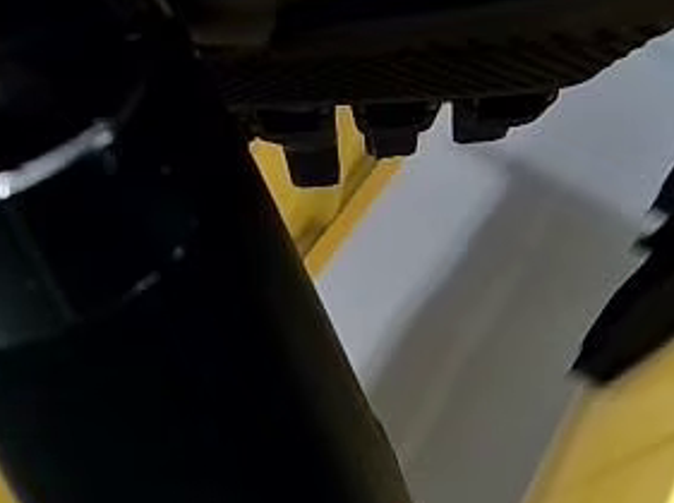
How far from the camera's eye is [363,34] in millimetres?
58

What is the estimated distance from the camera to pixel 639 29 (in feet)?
0.210

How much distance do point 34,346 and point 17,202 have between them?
0.010 m

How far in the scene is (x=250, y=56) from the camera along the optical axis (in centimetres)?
6.3

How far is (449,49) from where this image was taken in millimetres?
66

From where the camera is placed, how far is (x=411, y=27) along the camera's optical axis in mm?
58

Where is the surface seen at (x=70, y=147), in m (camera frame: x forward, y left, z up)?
(0.048, 0.018, 0.007)

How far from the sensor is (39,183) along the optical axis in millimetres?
47

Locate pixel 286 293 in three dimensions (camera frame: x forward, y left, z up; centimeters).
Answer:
(5.8, 0.4, -0.3)

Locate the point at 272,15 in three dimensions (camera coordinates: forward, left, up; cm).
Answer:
(5.7, 0.5, 1.8)

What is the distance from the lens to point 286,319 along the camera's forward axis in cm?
5.7

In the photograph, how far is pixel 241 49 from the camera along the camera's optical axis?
62mm

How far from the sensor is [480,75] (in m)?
0.071
